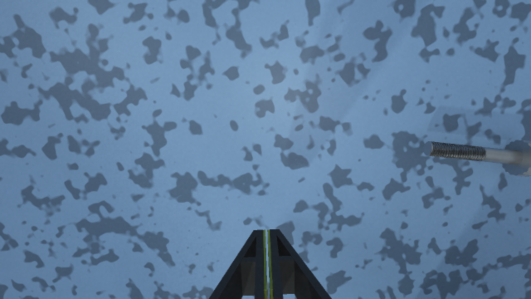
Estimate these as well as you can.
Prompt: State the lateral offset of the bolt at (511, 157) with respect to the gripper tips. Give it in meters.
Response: Looks like 0.095 meters right.

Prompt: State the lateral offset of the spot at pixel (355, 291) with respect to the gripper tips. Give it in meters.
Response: Looks like 0.042 meters right.

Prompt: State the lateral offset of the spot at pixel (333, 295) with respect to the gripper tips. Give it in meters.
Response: Looks like 0.032 meters right.

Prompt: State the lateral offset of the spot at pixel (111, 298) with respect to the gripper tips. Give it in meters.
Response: Looks like 0.073 meters left.

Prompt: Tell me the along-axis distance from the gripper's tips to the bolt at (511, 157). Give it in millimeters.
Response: 10 millimeters along the approach axis.

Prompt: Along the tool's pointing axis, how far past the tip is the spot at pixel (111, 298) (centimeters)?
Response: 2.0 centimeters in the pointing direction.

